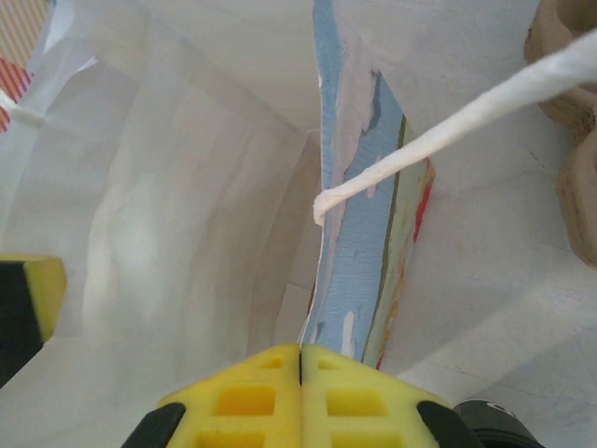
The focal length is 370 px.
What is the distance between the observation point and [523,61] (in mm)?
320

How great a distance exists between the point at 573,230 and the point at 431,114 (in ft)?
0.52

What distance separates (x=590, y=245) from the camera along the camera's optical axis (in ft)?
0.74

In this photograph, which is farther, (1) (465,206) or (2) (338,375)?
(1) (465,206)

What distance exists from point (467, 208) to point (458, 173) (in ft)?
0.11

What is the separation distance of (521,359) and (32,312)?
33.5cm

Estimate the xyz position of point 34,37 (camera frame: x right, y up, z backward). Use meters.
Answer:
(-0.328, 0.237, -0.460)

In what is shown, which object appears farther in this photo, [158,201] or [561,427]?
[561,427]

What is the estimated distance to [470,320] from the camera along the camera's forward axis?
31.3 centimetres

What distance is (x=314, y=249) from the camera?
14.65 inches

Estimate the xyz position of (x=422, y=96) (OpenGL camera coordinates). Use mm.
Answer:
(123, 123, -350)

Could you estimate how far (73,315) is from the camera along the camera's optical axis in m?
0.17

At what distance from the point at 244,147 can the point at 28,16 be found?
1.309 feet

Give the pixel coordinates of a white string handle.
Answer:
(448, 121)

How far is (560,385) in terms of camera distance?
11.21 inches

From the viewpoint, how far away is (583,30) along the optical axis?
0.873 ft

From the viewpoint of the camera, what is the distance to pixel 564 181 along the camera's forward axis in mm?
245

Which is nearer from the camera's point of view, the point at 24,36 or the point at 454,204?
the point at 454,204
